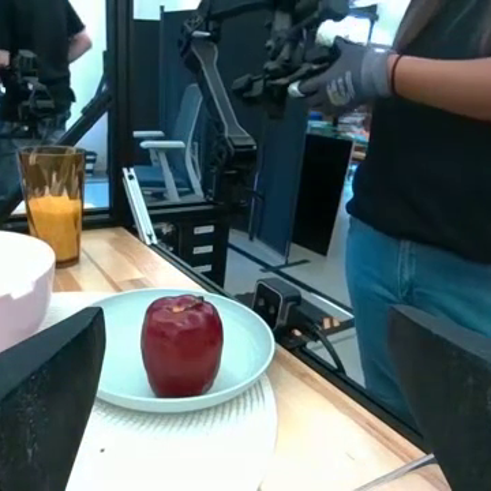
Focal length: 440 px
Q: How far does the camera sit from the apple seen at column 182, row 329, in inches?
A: Around 12.8 in.
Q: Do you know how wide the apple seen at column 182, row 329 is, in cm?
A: 6.2 cm or so.
